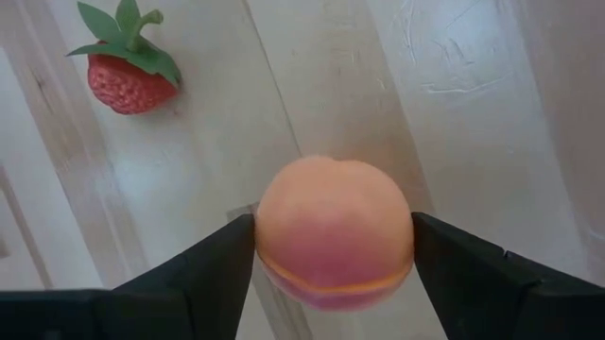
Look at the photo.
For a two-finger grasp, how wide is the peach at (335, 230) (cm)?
That'd be about 4.9 centimetres.
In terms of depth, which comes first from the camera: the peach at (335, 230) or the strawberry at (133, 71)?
That's the peach.
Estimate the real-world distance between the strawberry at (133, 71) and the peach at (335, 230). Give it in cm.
I'd say 9.3 centimetres.
